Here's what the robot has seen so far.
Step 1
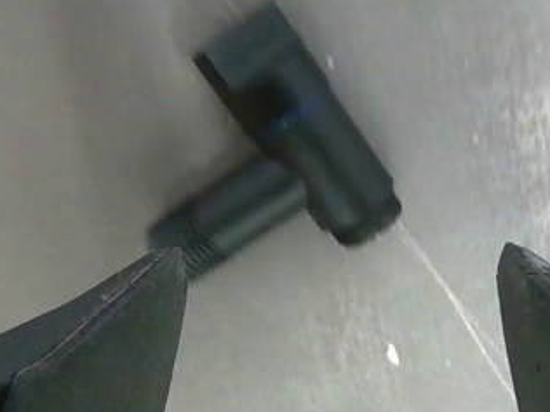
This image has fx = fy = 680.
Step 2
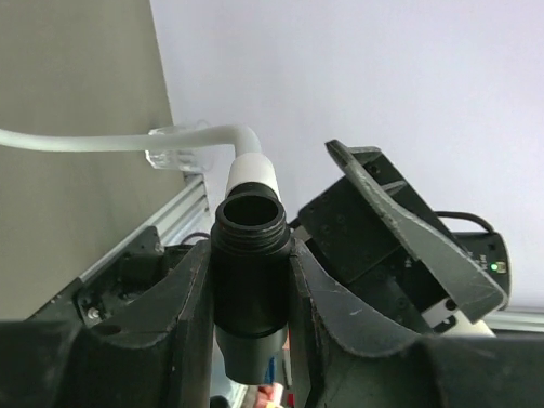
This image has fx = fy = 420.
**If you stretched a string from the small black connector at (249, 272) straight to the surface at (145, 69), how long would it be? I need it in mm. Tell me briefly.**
Around 622 millimetres, point to point.

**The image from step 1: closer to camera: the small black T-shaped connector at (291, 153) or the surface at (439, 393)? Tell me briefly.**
It's the small black T-shaped connector at (291, 153).

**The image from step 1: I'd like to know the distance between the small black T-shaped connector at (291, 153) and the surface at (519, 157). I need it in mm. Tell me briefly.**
Straight line: 67 millimetres.

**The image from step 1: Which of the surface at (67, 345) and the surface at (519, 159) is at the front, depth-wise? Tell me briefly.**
Closer: the surface at (67, 345)

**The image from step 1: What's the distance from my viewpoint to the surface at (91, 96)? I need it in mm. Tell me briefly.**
Estimated at 185 millimetres.

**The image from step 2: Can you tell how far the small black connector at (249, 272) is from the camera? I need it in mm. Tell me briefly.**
Around 122 millimetres.

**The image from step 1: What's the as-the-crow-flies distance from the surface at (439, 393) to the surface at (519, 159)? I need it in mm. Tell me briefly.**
Just about 76 millimetres.

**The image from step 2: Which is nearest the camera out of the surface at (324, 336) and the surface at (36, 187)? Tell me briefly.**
The surface at (324, 336).

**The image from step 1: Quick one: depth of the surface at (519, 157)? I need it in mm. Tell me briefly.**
The surface at (519, 157) sits about 185 millimetres away.

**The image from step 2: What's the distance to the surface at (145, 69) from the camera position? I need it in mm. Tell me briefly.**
The depth is 663 millimetres.

